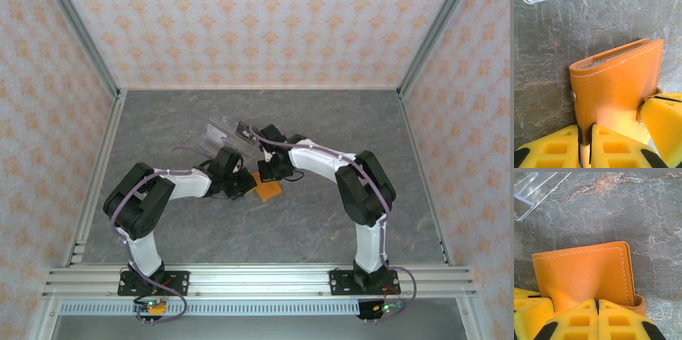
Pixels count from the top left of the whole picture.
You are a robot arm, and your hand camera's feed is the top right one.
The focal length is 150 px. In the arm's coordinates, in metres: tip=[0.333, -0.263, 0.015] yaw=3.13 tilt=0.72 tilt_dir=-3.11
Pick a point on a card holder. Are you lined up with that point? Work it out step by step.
Card holder: at (614, 84)
Spot straight below the gripper: (584, 132)
Error right in the picture ≈ 0.017 m
Error up in the picture ≈ 0.032 m
Picture right, in the arm's axes = (cos(yaw), sin(yaw)) = (cos(3.13), sin(3.13)) = (-1.000, 0.012)
Picture up, in the arm's axes = (-sin(yaw), cos(yaw)) = (-0.012, -1.000)
Move = error right * picture right + error up * picture up = 0.017 * (-1.000, 0.012) + 0.032 * (-0.012, -1.000) = (-0.017, -0.032) m
Goal = tip + move = (0.333, -0.263) + (-0.017, -0.032) = (0.316, -0.295) m
Length of the move = sqrt((-0.017)^2 + (-0.032)^2) = 0.036 m
Lined up (within 0.02 m)? 0.036 >= 0.02, so no
